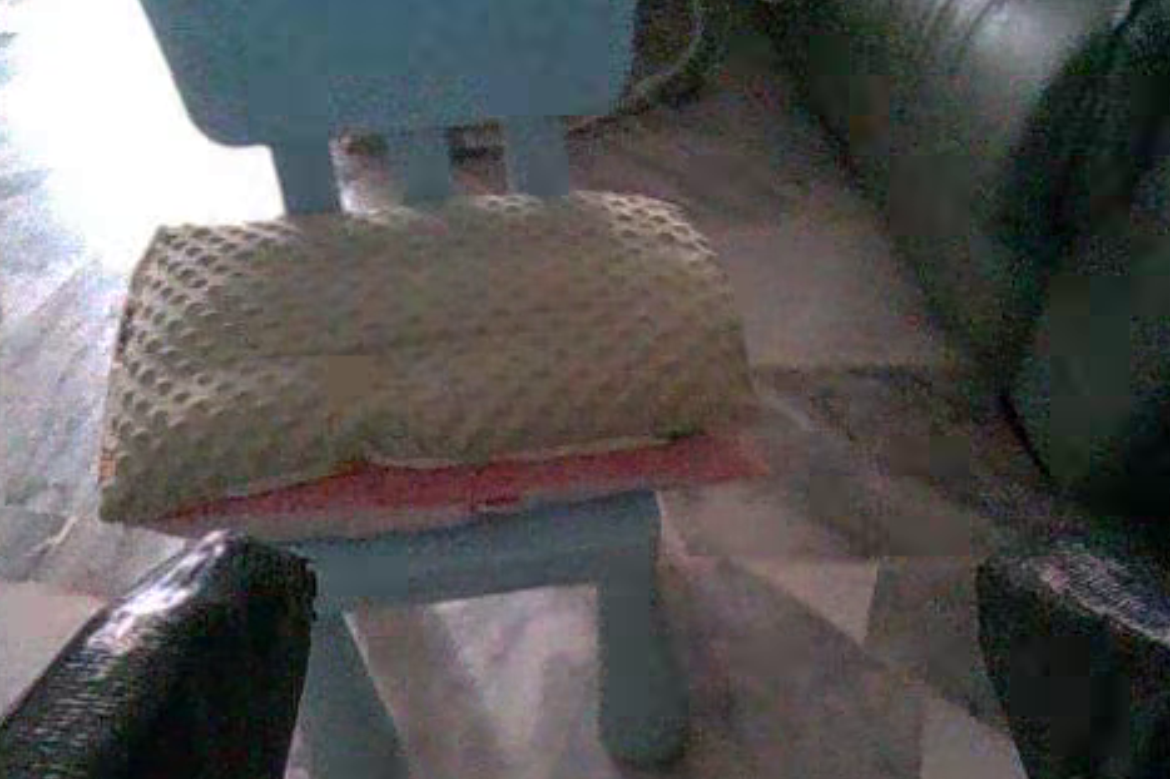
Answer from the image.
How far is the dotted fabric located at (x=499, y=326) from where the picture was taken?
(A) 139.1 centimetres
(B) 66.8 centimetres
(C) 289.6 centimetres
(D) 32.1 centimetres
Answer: (B) 66.8 centimetres
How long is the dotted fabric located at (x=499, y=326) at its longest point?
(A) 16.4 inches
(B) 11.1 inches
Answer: (A) 16.4 inches
